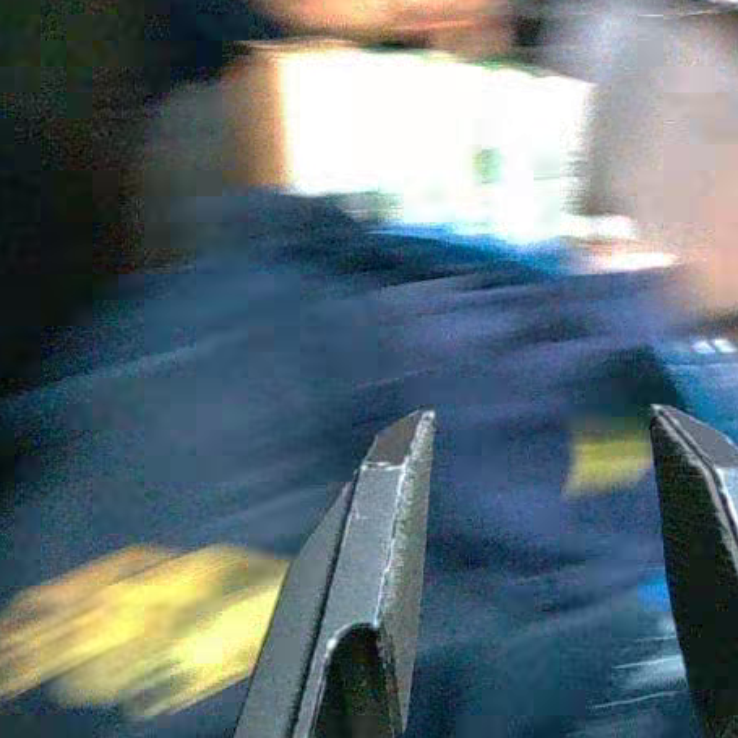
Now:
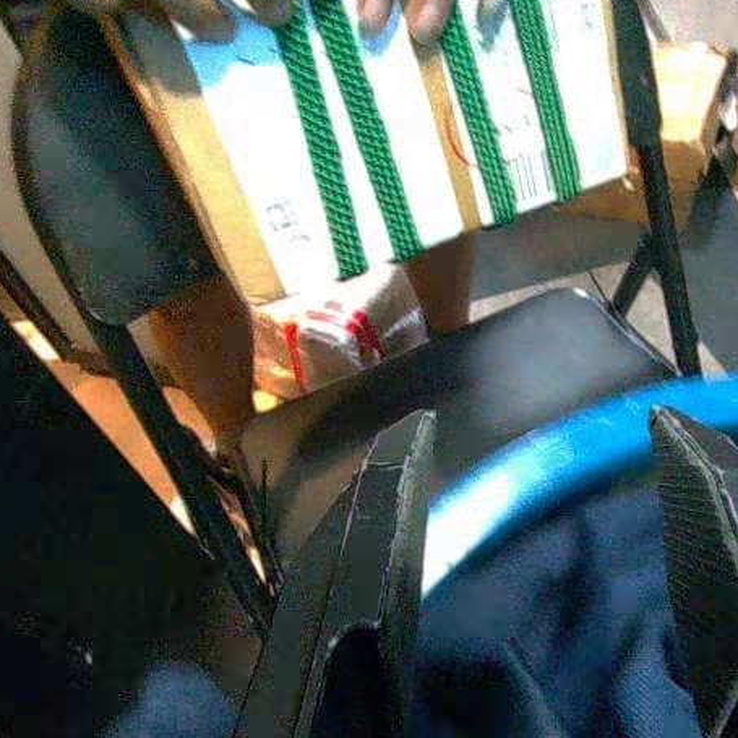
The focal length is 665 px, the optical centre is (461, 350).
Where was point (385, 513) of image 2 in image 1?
on the gripper
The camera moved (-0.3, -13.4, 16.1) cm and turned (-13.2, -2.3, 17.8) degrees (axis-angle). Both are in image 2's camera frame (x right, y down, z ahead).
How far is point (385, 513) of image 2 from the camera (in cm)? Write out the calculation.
Match in image 1: it moves with the camera, so can't triangulate
Depth by eye: about 8.1 cm
